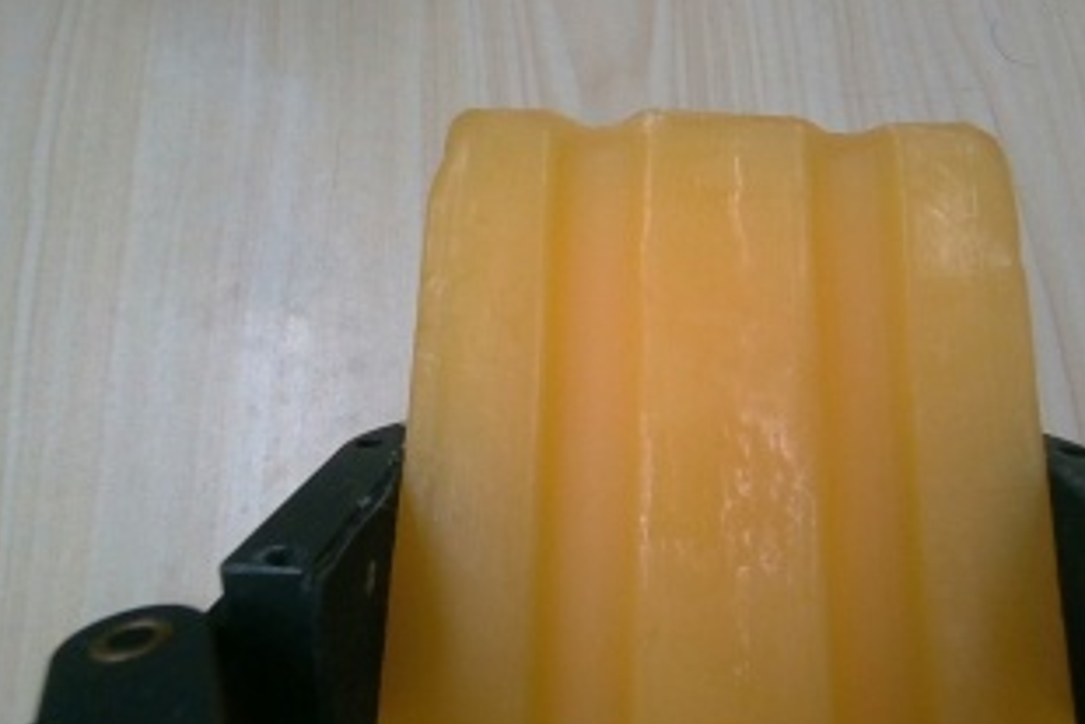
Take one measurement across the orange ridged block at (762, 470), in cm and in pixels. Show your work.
True size ~ 6.6 cm
Edges: (407, 470), (1041, 470)
Apparent size = 1041 - 407 = 634 px
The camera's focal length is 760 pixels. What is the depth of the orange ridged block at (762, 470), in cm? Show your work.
Distance from the camera = focal length * true size / apparent size = 760 * 6.6 / 634 = 7.9 cm
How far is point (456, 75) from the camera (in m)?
0.236
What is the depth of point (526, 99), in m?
0.235
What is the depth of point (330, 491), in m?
0.076
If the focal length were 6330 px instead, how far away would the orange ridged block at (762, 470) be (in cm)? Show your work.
Distance from the camera = focal length * true size / apparent size = 6330 * 6.6 / 634 = 65.9 cm
